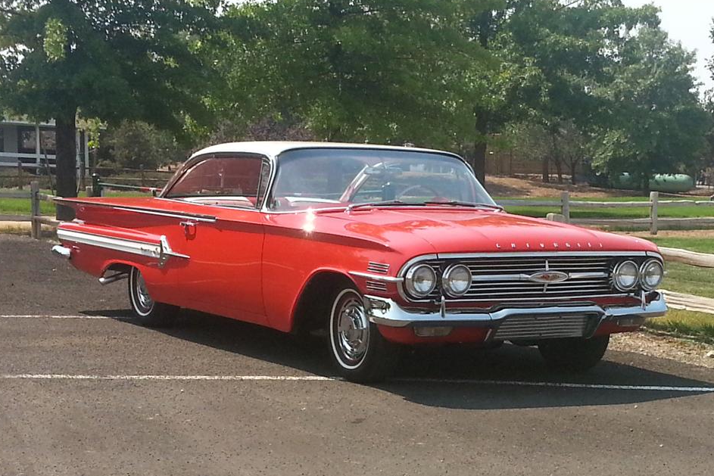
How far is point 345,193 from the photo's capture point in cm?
747

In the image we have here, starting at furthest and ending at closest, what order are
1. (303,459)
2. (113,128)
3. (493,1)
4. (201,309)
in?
(493,1) → (113,128) → (201,309) → (303,459)

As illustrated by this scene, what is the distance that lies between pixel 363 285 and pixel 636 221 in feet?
58.0

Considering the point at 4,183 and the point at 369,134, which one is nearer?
the point at 369,134

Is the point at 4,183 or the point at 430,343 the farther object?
the point at 4,183

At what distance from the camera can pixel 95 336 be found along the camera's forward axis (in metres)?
8.39

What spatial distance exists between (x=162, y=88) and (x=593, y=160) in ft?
134

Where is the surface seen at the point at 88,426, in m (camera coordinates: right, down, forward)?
(-1.43, 1.01, 5.46)

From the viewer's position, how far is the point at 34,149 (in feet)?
150

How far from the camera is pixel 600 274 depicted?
6.70 meters

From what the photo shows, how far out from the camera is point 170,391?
20.8 feet

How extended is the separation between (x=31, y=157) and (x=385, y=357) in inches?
1526

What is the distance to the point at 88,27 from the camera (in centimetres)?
1779

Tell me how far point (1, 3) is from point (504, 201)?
470 inches

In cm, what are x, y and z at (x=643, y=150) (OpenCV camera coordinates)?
(1465, -446, 5236)

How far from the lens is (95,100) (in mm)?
17545

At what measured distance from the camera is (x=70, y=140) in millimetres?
20012

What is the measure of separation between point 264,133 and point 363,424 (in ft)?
112

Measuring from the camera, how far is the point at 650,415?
5.99m

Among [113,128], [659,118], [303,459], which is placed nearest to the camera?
[303,459]

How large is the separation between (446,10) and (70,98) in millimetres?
7393

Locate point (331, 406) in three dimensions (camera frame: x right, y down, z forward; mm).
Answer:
(-151, 993, 6007)
